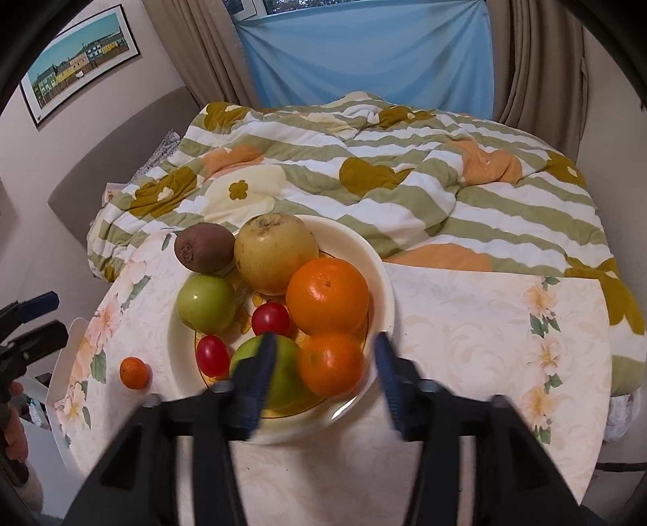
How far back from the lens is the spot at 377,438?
Looks like 14.3 centimetres.
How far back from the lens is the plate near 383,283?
Looks like 17.2 centimetres.
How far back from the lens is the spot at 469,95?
Looks like 82.7 centimetres.
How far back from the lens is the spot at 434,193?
Looks like 46.1 centimetres.
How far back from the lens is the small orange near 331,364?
Looks like 13.5 centimetres.
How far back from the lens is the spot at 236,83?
Looks like 102.4 centimetres.
